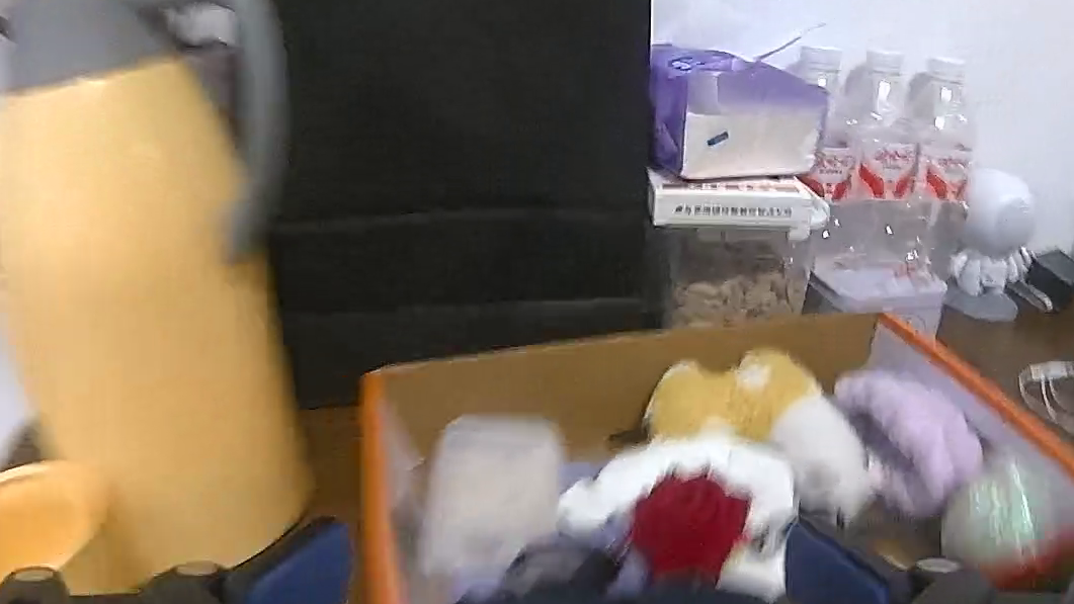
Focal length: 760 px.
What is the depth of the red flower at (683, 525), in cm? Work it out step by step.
True size ≈ 5.4 cm
Edge pixels: (630, 524), (745, 528)
Size in pixels = √((745 − 630)² + (528 − 524)²) = 115 px
Depth = focal length × true size / size in pixels = 760 × 5.4 / 115 = 35.7 cm
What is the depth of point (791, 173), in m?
0.45
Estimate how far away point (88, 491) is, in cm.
28.6
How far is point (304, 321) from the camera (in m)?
0.46
